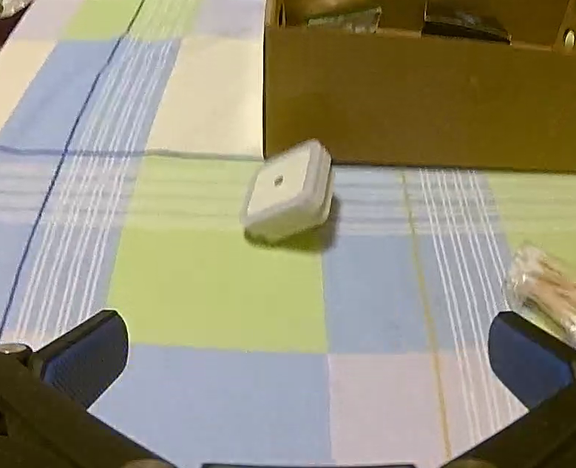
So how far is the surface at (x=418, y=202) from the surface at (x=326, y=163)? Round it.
I get 4in.
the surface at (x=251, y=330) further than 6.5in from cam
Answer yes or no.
Yes.
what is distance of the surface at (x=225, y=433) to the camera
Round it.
Roughly 12in.
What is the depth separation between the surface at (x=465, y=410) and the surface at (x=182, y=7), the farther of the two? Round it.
The surface at (x=182, y=7) is farther by 10in.
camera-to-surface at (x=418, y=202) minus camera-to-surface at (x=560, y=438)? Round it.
I'd say 14in.
